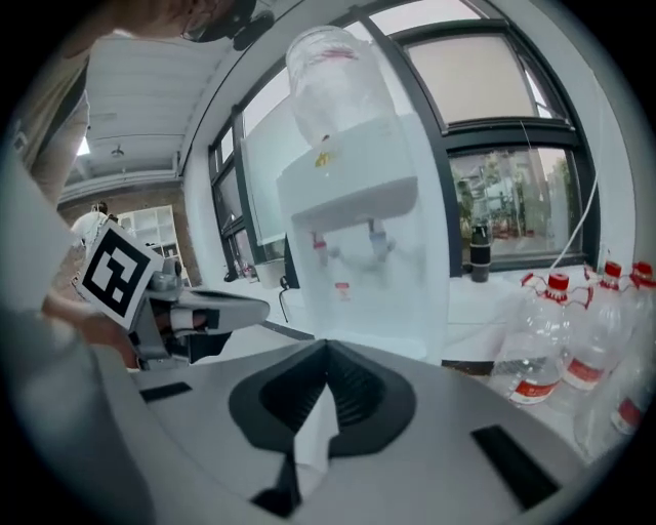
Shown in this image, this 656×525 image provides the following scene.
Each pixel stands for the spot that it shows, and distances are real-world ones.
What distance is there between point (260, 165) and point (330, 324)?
63.13 inches

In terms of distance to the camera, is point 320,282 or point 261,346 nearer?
point 320,282

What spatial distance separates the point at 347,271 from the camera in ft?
1.011

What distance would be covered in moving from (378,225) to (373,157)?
99 mm

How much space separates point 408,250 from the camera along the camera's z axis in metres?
0.233

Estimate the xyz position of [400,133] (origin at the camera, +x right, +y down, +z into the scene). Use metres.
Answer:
(0.094, -0.175, 0.163)

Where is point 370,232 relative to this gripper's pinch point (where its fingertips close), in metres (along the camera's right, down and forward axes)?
(0.062, -0.096, 0.102)

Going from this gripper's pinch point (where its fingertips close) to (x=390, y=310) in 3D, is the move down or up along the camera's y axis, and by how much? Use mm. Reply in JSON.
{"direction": "down", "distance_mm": 37}

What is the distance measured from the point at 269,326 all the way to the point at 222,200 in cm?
194.1

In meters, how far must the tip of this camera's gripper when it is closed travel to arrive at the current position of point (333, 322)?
0.274

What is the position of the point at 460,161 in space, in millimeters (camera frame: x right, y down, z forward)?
(663, -519, 566)

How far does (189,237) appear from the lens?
2363 millimetres

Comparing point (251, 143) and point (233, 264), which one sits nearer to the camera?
point (251, 143)

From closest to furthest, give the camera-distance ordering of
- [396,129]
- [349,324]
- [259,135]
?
[396,129] < [349,324] < [259,135]

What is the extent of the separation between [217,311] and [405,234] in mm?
264

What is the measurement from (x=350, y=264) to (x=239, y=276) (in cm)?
205.9

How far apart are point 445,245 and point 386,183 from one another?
0.116m

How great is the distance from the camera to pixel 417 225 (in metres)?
0.212

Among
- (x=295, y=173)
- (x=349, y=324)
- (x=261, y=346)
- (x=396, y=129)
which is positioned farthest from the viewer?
(x=261, y=346)

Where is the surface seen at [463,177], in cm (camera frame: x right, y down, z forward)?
(68.1, -43.6, 58.8)

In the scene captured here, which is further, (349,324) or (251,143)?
(251,143)

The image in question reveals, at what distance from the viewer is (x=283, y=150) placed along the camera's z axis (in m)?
1.110

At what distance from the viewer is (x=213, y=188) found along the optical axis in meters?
1.904

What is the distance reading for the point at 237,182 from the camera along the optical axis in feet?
4.633

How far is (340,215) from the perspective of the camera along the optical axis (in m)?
0.279

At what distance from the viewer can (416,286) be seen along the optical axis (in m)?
0.238

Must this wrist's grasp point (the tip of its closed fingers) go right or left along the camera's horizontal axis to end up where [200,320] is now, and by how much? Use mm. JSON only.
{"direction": "left", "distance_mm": 115}
